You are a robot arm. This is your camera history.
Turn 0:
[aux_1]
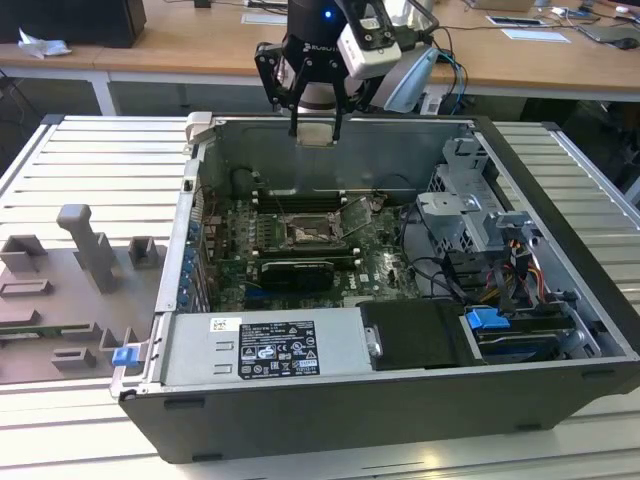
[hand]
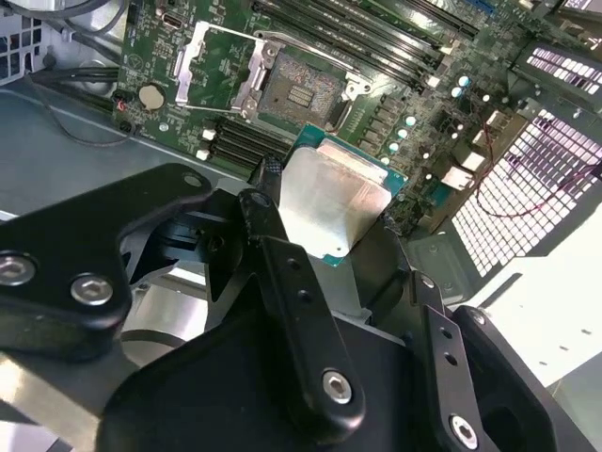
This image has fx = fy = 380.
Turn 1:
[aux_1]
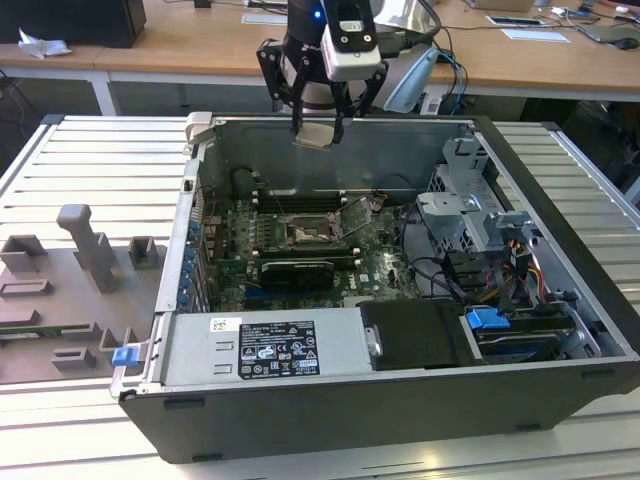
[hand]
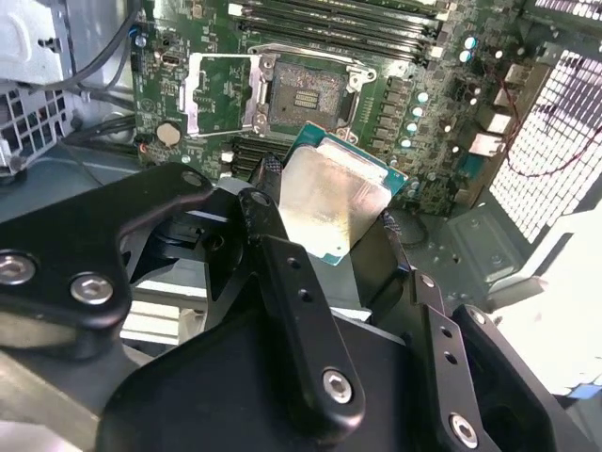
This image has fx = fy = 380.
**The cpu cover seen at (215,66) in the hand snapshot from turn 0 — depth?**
About 11.7in

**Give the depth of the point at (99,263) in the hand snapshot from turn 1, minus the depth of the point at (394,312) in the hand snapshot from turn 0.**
-1.7in

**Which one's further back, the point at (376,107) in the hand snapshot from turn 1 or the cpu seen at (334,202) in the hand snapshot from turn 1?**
The point at (376,107) in the hand snapshot from turn 1

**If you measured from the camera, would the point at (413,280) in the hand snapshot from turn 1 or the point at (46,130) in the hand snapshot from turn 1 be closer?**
The point at (413,280) in the hand snapshot from turn 1

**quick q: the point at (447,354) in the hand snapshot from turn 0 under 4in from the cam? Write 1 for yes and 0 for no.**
1

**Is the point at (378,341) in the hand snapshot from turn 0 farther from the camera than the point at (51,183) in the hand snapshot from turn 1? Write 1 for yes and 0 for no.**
0

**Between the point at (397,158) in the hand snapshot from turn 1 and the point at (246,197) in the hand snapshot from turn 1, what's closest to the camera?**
The point at (246,197) in the hand snapshot from turn 1

